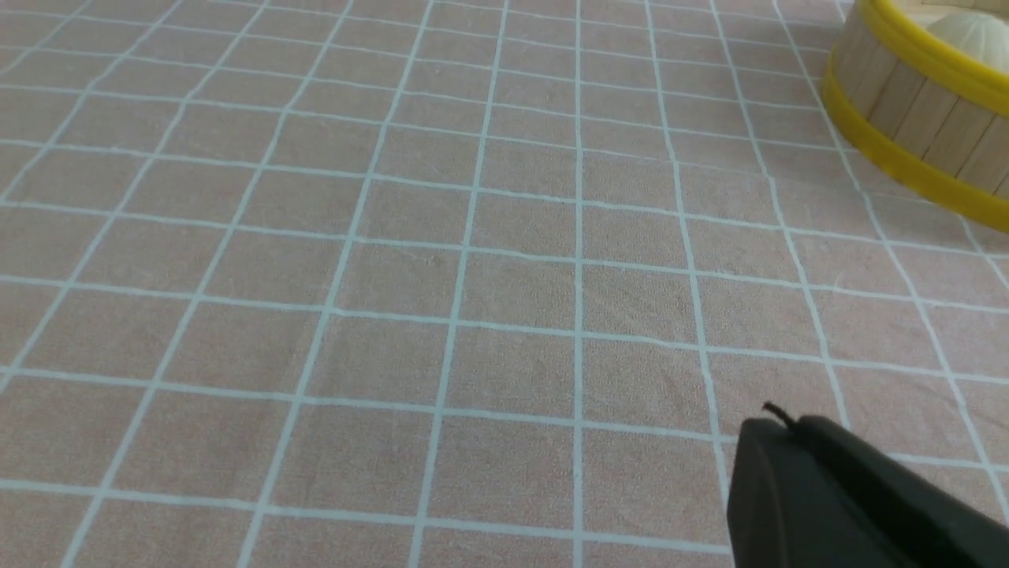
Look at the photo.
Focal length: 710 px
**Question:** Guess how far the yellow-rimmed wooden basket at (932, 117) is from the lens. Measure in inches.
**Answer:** 13.6 in

